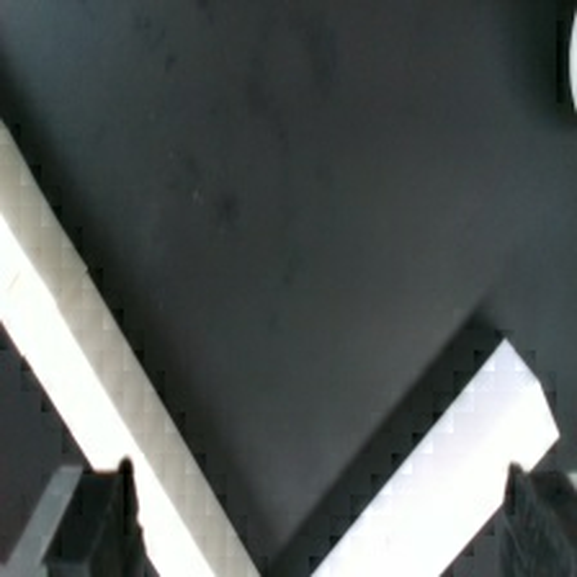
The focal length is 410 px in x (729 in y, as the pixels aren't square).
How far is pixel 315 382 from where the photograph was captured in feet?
0.707

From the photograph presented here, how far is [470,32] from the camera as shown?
0.188 metres

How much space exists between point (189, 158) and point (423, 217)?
11.5 cm

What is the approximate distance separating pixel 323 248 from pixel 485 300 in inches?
3.38

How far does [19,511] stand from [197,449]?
0.328ft

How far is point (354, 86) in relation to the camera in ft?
0.625

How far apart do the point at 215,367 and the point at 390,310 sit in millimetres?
92

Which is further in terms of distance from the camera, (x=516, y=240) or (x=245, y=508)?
(x=245, y=508)

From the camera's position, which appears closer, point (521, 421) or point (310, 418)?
point (521, 421)

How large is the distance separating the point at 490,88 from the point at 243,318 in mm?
134

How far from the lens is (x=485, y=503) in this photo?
0.642ft

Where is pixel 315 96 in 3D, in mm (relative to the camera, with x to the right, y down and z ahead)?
(11, -49, 191)

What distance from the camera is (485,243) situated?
20.6cm

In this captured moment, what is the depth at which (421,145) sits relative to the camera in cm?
19.6

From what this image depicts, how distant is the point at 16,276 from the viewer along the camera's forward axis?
16.9cm

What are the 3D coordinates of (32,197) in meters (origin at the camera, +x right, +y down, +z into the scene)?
(-0.118, -0.022, 0.184)

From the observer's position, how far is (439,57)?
0.622 feet

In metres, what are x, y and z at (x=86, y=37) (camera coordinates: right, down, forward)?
(-0.092, -0.062, 0.183)

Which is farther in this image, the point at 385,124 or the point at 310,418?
the point at 310,418

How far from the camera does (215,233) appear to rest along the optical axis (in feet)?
0.656

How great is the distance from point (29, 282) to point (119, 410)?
0.047 metres
